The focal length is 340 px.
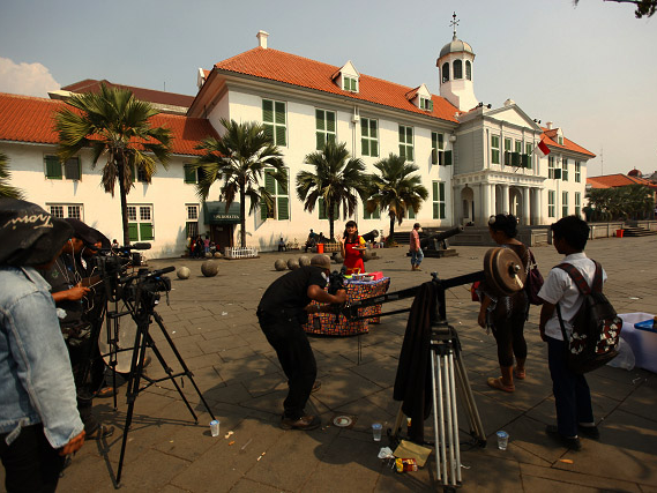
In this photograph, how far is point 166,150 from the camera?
1580cm

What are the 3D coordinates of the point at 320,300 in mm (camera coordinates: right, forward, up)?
(-68, 3057, -481)

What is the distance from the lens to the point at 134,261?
11.7 ft

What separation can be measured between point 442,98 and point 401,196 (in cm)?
2062

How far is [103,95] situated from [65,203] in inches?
318

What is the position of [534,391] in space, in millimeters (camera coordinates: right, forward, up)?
(2142, 3513, -1514)

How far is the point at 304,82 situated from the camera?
79.6 ft

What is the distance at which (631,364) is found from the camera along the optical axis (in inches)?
153

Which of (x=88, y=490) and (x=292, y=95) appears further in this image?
(x=292, y=95)

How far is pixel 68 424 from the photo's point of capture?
1.61 metres

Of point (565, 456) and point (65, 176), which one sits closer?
point (565, 456)

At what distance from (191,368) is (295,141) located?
70.1 feet

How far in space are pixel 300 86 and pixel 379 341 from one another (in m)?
21.8

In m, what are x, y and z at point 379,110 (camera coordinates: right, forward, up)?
(4.07, 27.21, 10.82)

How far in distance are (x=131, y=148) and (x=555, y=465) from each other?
16.7 metres

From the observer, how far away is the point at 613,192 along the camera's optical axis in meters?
47.3

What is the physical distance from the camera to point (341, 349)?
16.5 feet

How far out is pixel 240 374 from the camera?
4272 mm

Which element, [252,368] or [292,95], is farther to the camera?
[292,95]

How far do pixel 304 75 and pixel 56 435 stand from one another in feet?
89.6

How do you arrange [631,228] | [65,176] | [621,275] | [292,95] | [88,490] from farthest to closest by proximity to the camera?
[631,228] > [292,95] > [65,176] > [621,275] > [88,490]

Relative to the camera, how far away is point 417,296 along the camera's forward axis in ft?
7.84

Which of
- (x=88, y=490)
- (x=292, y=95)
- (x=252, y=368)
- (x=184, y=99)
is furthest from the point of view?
(x=184, y=99)
